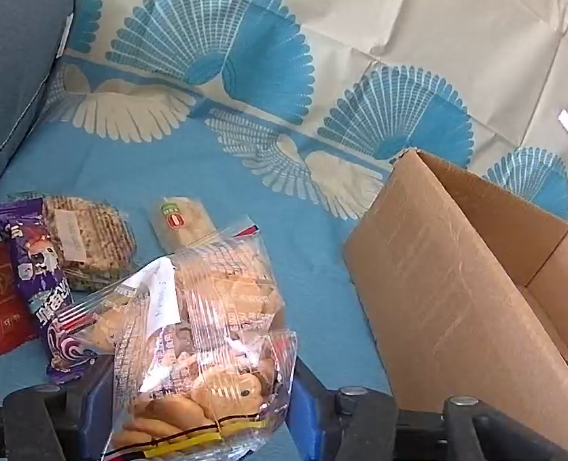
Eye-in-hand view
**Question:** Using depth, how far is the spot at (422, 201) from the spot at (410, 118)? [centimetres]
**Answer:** 34.3 cm.

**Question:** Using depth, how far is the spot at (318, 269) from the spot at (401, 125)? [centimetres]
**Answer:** 33.7 cm.

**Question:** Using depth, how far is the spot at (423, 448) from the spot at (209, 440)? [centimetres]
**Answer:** 6.1 cm.

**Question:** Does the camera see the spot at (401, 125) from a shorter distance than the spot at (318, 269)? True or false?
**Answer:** False.

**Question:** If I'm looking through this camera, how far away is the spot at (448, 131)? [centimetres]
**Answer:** 74.3 cm.

